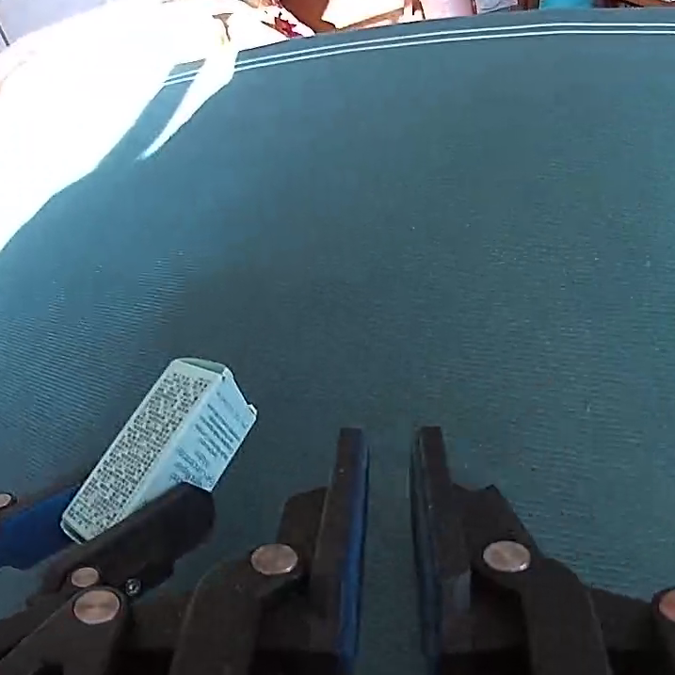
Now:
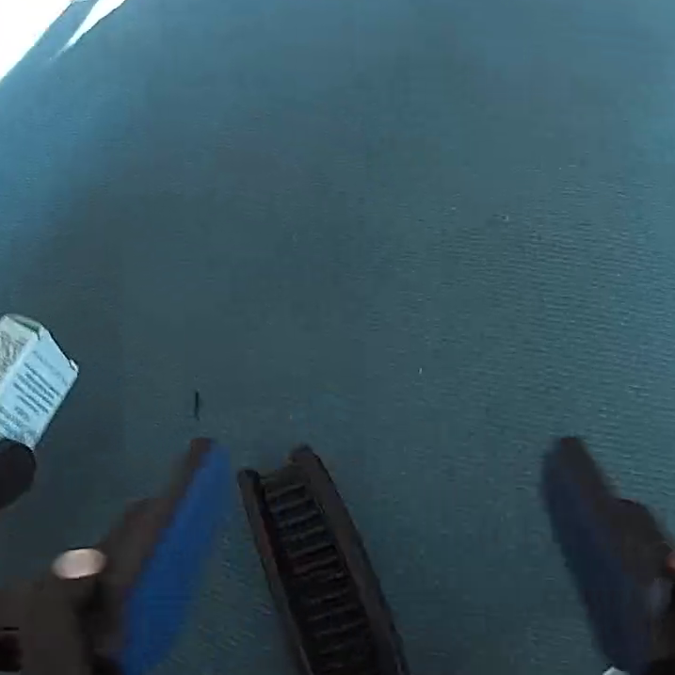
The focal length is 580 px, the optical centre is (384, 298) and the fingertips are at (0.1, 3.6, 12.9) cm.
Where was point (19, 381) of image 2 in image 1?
[201, 423]
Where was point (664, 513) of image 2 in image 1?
out of view
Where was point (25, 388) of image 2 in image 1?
[207, 430]
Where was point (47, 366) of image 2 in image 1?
[228, 409]
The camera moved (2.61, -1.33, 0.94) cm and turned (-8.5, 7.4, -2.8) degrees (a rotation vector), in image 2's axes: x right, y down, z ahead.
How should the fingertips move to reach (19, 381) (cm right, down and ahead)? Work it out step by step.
In image 1: (201, 423)
Lens distortion: too large to triangulate
Estimated depth ≈ 14.5 cm
Right of the camera ≈ -10.8 cm
Down from the camera ≈ 2.5 cm
Offset = (right, down, depth) − fingertips = (-10.8, 2.5, 14.5) − (0.1, 3.6, 12.9) = (-10.9, -1.1, 1.6) cm
Between the fingers? no
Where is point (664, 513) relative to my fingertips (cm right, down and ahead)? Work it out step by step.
In image 1: out of view, so can't triangulate
Estimated depth ≈ 14.3 cm
Right of the camera ≈ 7.9 cm
Down from the camera ≈ 6.1 cm
Offset = (right, down, depth) − fingertips = (7.9, 6.1, 14.3) − (0.1, 3.6, 12.9) = (7.8, 2.5, 1.4) cm
Between the fingers? no
